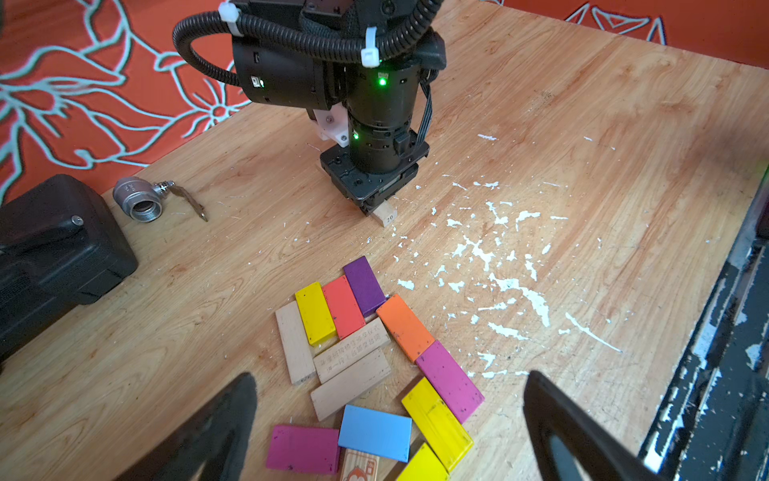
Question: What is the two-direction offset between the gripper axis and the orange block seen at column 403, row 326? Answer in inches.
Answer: right: 0.6 inches, down: 4.5 inches

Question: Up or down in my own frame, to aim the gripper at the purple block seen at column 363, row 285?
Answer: down

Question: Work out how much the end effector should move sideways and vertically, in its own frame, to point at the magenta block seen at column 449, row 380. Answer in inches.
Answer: right: 2.1 inches, down: 5.2 inches

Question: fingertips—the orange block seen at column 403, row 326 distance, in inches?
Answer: approximately 7.1 inches

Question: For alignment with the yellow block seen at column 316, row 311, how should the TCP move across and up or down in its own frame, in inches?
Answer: left: 3.1 inches, down: 4.6 inches

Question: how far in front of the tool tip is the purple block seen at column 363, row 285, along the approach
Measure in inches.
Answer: approximately 7.1 inches

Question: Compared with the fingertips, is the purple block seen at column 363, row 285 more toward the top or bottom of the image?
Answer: top

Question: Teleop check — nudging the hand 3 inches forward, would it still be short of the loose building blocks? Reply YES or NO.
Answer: YES

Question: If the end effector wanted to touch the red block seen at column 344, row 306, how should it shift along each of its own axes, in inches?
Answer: left: 1.9 inches, down: 4.3 inches, forward: 6.4 inches

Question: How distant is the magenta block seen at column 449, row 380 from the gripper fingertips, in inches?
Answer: approximately 6.8 inches

